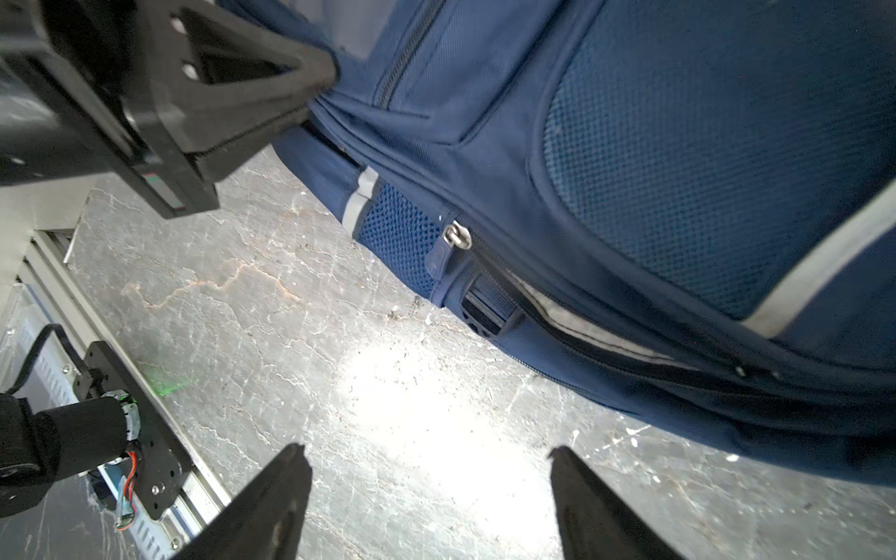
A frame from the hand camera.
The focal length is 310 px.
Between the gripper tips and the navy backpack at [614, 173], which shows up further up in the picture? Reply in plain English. In the picture, the navy backpack at [614, 173] appears further up.
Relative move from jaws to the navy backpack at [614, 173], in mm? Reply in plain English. To bring the fingertips to the navy backpack at [614, 173], the gripper must move 62mm to the right, 70mm up and 53mm forward.
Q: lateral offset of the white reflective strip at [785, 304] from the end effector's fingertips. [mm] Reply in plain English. The left/right displacement of the white reflective strip at [785, 304] relative to the tool tip is 109mm to the right.
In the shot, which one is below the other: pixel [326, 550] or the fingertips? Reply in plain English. Pixel [326, 550] appears below the fingertips in the shot.
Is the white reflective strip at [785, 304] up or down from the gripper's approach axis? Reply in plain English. For pointing at the white reflective strip at [785, 304], the required vertical shift in the gripper frame is up.
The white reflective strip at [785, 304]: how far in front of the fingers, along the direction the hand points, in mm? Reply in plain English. Depth-wise, along the approach, the white reflective strip at [785, 304] lies in front of the fingers by 23mm.
